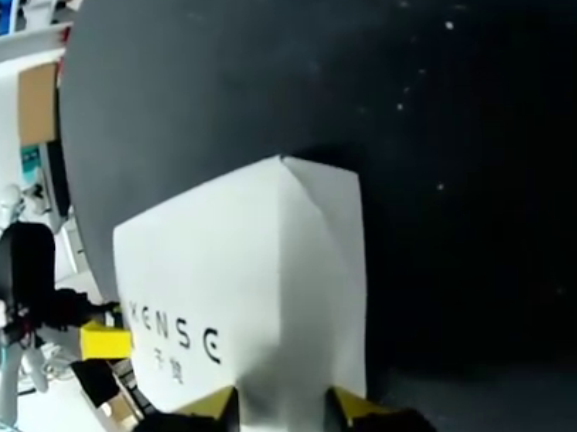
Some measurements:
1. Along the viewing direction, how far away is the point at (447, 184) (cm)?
9.0 cm
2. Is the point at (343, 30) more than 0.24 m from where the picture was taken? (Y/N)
N
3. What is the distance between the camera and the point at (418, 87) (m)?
0.089 m
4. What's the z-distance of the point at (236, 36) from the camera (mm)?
137 mm
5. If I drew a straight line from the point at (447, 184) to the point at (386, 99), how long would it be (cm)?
3.7 cm
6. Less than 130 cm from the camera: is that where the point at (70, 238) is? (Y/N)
N
